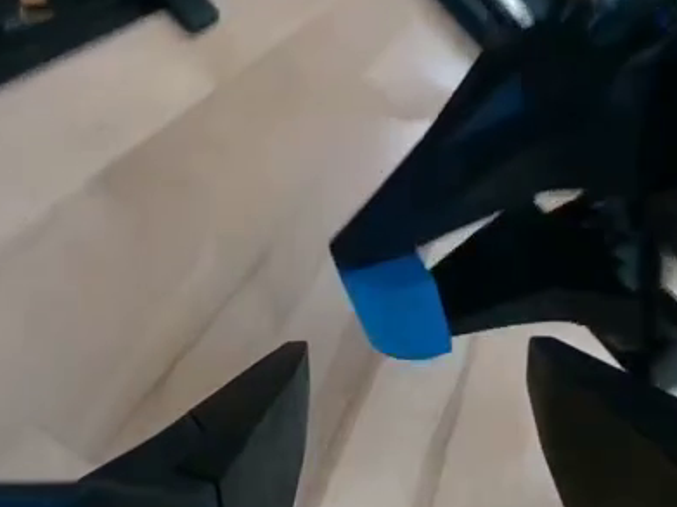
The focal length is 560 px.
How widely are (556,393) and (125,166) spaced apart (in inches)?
7.43

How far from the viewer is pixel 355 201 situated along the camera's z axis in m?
0.299

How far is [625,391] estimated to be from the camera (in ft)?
0.256

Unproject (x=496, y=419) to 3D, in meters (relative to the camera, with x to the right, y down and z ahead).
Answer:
(0.082, 0.086, 0.284)

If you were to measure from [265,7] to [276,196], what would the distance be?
0.136 metres

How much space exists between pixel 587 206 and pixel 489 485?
148mm

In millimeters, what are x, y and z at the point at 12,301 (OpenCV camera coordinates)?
(-100, 15, 174)

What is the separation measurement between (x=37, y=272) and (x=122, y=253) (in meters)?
0.029

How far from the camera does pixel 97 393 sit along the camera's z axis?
0.177 meters

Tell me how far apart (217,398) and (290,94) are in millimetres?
252

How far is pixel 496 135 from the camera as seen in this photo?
0.469 feet

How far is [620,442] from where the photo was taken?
6.8cm

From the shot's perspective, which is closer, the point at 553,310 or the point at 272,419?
the point at 272,419

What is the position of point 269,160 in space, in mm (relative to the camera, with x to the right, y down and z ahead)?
(-33, -45, 273)

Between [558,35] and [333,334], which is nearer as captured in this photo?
[558,35]

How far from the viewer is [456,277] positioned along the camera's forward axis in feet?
0.583

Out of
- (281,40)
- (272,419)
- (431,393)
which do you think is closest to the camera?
(272,419)

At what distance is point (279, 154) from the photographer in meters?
0.280

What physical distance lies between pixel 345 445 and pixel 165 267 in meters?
0.099

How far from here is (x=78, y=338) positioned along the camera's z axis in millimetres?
181

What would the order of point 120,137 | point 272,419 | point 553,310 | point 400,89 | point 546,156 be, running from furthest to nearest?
point 400,89 → point 120,137 → point 553,310 → point 546,156 → point 272,419

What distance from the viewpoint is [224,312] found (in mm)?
218

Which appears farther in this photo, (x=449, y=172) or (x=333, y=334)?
(x=333, y=334)
